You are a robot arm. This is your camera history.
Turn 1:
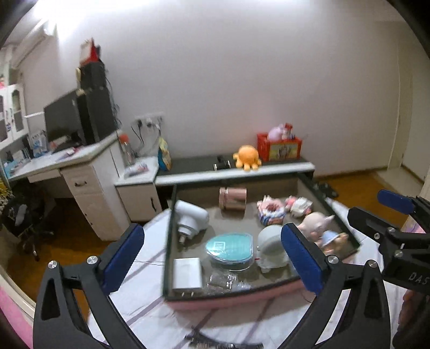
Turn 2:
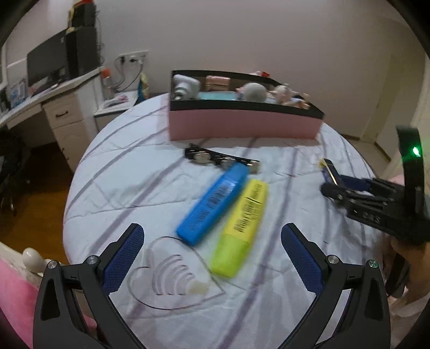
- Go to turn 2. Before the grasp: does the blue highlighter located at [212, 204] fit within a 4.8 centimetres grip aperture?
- yes
